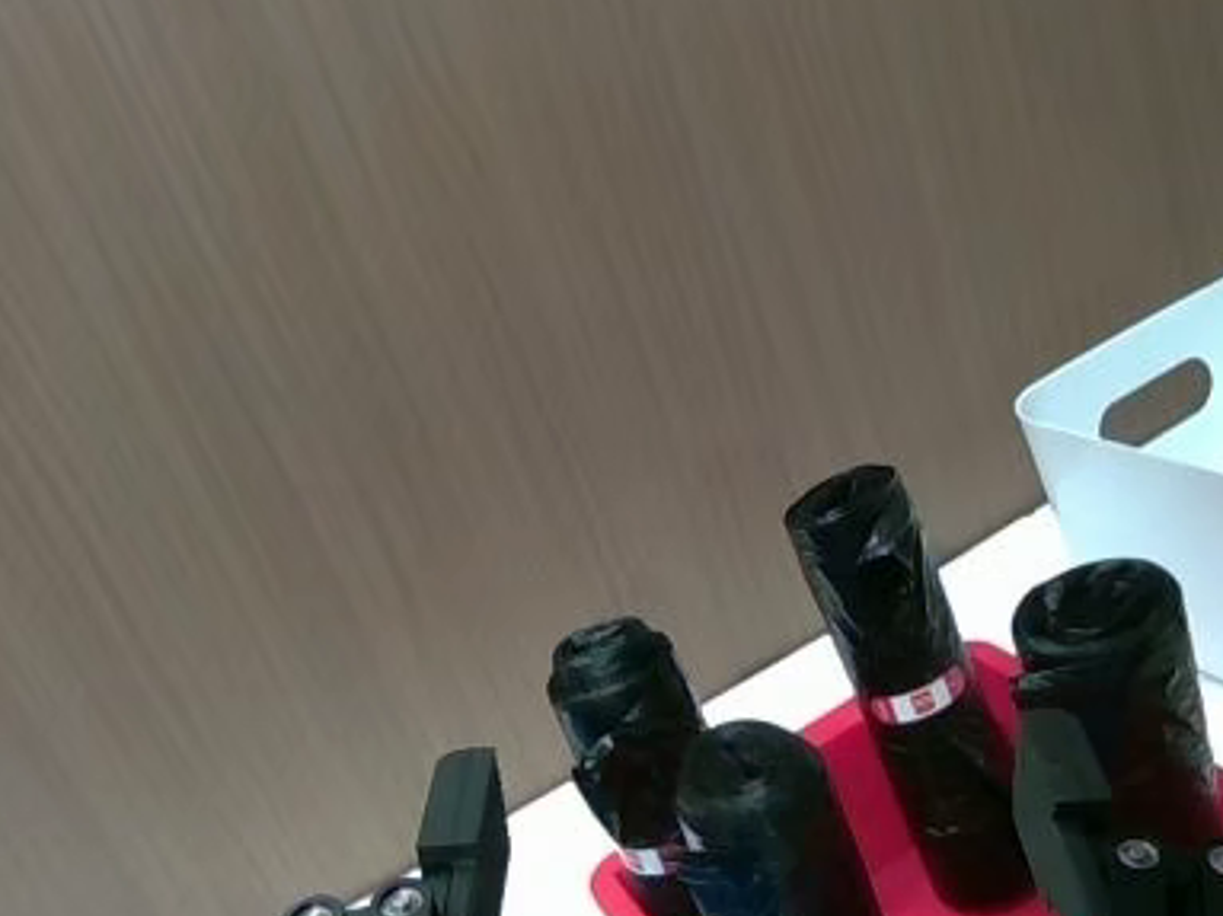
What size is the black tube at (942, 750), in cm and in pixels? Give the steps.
True span ≈ 16.1 cm
Opposite edges: (834, 479), (1004, 903)
Apparent span = √((1004 − 834)² + (903 − 479)²) = 457 px
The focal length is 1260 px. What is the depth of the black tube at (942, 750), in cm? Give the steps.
Distance from the camera = focal length × true span / apparent span = 1260 × 16.1 / 457 = 44.4 cm
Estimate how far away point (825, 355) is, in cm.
63.0
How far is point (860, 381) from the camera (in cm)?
64.2
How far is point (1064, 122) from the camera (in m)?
0.670
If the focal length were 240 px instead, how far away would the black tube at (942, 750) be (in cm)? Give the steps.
Distance from the camera = focal length × true span / apparent span = 240 × 16.1 / 457 = 8.5 cm
